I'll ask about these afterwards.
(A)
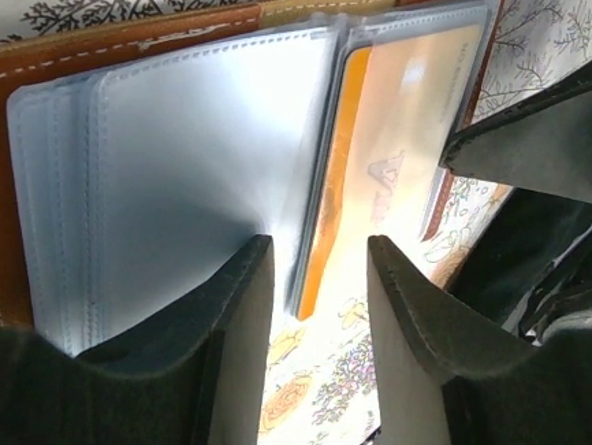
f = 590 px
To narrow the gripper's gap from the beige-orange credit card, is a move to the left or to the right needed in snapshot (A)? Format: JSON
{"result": "right"}
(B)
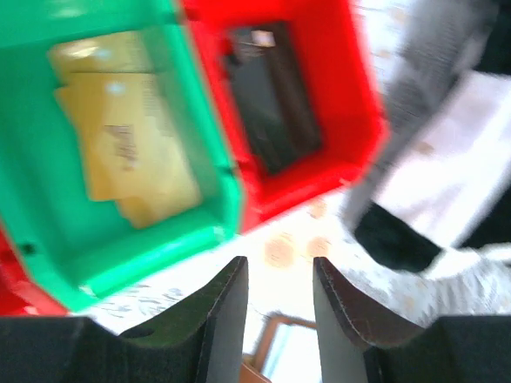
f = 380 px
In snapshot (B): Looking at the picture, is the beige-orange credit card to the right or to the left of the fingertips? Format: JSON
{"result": "left"}
